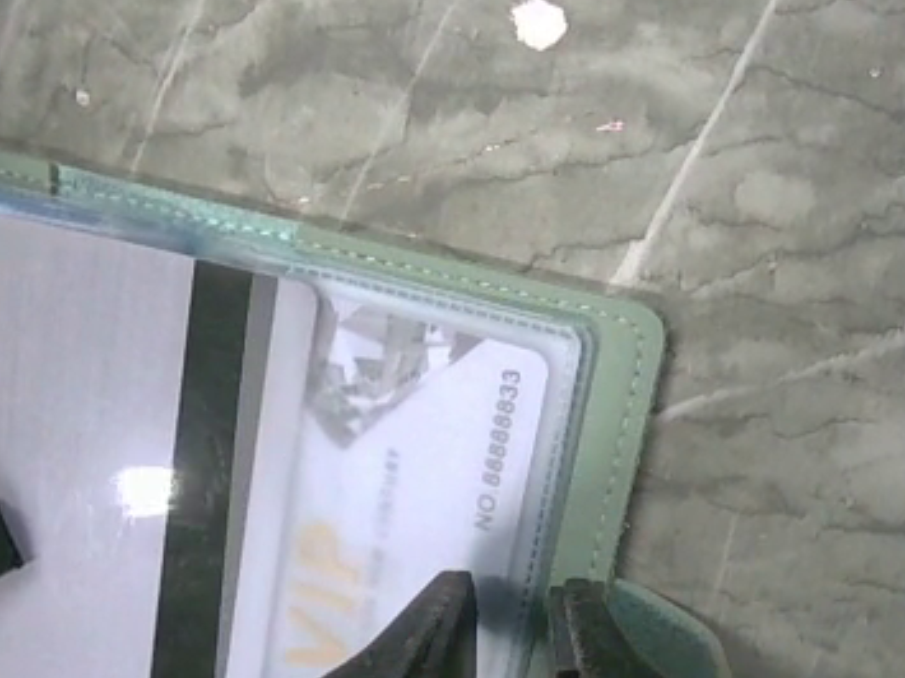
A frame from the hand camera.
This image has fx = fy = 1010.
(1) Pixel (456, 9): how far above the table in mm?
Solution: 0 millimetres.
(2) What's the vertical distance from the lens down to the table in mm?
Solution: 141 millimetres.
